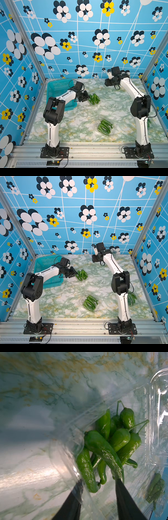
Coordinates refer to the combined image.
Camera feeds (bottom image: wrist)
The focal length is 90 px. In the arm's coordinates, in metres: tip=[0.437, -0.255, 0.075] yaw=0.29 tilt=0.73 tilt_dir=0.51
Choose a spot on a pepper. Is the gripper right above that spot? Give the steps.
Pepper: at (102, 450)
Going straight down, the gripper lands at: (79, 466)
Error right in the picture ≈ 0.024 m
Error up in the picture ≈ 0.020 m
Picture right, in the arm's axes = (cos(yaw), sin(yaw)) = (cos(0.29), sin(0.29)) = (0.958, 0.286)
Picture up, in the arm's axes = (-sin(yaw), cos(yaw)) = (-0.286, 0.958)
Move = error right × picture right + error up × picture up = 0.024 × (0.958, 0.286) + 0.020 × (-0.286, 0.958) = (0.017, 0.026) m
Goal = tip + move = (0.437, -0.255) + (0.017, 0.026) = (0.454, -0.229) m
Distance to move = √(0.017² + 0.026²) = 0.031 m
Lined up (within 0.02 m)? 0.031 ≥ 0.02, so no
